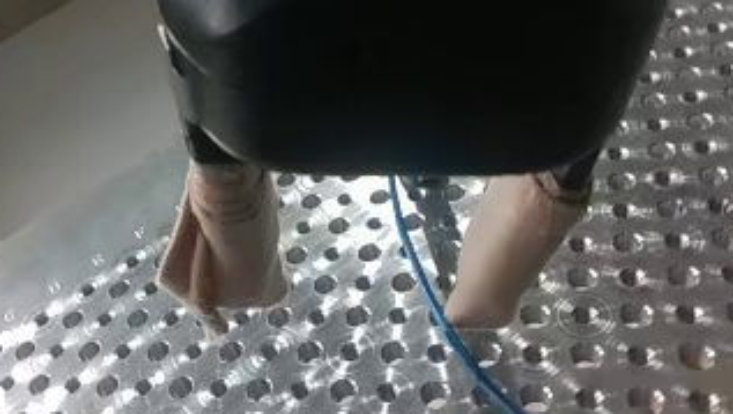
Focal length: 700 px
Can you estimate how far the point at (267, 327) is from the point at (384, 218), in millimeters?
approx. 60 millimeters
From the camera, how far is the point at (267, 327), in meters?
approx. 0.236 meters
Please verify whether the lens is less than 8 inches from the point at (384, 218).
no
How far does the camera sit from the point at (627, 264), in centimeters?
approx. 22.2 centimeters
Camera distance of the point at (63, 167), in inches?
approx. 61.7 inches
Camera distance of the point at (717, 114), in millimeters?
approx. 259 millimeters
